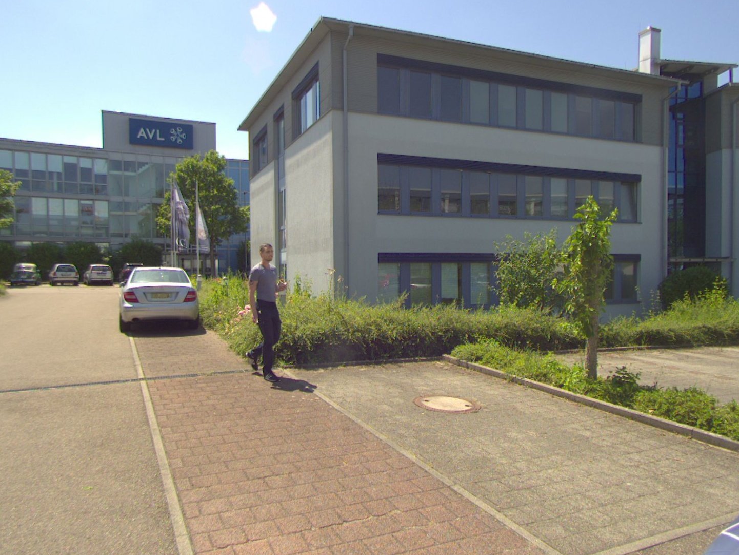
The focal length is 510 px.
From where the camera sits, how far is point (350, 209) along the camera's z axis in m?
16.6

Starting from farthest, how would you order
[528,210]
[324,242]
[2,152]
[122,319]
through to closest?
[2,152] > [528,210] > [324,242] > [122,319]

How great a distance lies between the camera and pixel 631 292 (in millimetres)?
22076

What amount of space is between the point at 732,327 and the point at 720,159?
48.5 feet

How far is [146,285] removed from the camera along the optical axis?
1069cm

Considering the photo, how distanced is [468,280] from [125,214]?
3662 cm

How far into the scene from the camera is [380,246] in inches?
670

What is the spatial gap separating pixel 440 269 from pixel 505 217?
10.6ft

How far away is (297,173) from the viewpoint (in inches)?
787

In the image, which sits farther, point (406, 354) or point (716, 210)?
point (716, 210)

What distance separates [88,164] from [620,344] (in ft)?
148

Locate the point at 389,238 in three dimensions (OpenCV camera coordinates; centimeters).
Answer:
(64, -126, 1718)

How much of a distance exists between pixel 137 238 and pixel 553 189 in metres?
33.9

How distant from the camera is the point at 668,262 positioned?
2248 centimetres

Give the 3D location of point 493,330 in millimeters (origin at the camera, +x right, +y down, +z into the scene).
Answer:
(2199, 917, 9292)

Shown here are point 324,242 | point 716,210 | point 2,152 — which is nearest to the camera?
point 324,242

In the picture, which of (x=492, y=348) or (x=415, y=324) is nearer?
(x=492, y=348)

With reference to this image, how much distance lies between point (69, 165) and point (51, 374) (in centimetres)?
4320

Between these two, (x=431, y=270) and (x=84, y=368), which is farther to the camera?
(x=431, y=270)

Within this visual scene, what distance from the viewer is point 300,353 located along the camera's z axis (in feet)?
25.2

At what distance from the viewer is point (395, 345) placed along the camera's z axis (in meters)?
8.48

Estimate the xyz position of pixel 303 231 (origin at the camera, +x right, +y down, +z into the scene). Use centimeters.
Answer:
(-254, -169, 1939)

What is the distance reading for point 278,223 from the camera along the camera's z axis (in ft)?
76.4
